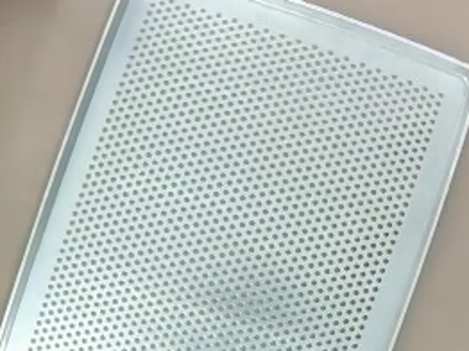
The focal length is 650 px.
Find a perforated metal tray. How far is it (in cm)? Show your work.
Pixel: (246, 226)
Edges: (52, 175), (409, 303)
Apparent size = sqrt((409 - 52)**2 + (303 - 175)**2) = 379 px
True size ~ 31.2 cm
Distance from the camera = focal length * true size / apparent size = 650 * 31.2 / 379 = 53.5 cm
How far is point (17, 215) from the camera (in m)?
0.535
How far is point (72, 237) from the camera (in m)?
0.529
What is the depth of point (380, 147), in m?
0.506
